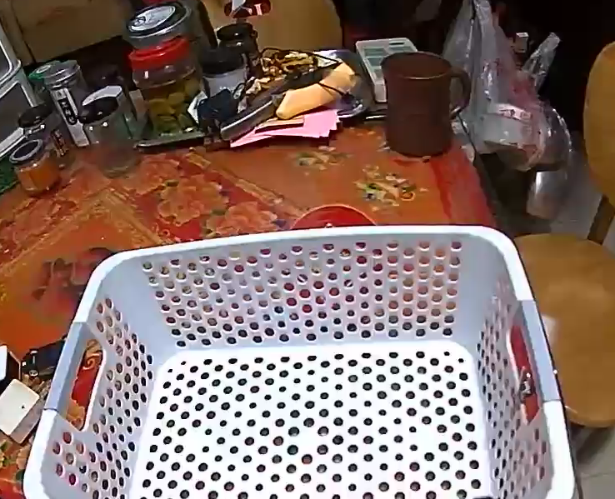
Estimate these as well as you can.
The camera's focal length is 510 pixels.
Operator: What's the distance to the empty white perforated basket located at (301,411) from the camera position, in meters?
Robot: 0.393 m
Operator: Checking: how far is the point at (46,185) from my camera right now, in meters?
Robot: 0.716 m
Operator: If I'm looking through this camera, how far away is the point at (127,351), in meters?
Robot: 0.389 m
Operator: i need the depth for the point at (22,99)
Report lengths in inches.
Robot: 29.3 in
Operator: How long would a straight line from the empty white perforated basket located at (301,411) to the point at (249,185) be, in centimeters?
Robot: 34.1 cm
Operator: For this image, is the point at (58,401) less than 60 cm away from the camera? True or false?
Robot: True
